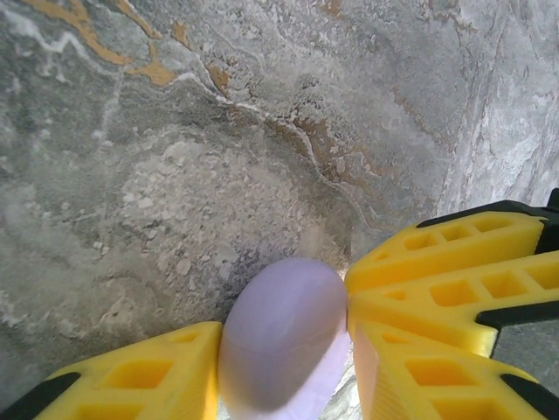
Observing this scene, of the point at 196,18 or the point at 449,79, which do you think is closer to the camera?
the point at 196,18

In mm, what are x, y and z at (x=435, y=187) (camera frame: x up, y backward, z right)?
(12, -187, 86)

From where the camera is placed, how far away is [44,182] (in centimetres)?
6.4

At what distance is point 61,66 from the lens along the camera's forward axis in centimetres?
6.2

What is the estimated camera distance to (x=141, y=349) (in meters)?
0.07

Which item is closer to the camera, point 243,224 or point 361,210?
point 243,224

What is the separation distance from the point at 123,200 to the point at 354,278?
0.237 feet

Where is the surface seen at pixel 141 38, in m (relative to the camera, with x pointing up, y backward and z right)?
(0.036, -0.071, -0.028)

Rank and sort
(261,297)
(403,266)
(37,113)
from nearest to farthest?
1. (37,113)
2. (261,297)
3. (403,266)

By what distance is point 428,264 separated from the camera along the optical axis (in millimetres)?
107

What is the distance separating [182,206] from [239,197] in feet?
0.06

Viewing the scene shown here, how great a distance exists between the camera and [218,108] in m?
0.09

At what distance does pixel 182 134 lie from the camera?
81 mm

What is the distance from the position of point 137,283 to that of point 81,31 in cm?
5.3

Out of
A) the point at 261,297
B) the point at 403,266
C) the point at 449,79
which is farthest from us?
the point at 449,79

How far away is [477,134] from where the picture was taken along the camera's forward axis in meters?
0.22

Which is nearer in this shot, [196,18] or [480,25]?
[196,18]

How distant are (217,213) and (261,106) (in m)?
0.03

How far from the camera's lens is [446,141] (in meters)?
0.19

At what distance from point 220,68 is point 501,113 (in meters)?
0.24

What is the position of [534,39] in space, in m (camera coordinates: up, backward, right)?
(0.135, -0.270, 0.204)

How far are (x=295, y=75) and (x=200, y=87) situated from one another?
0.109 feet

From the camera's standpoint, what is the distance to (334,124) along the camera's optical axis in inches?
4.69
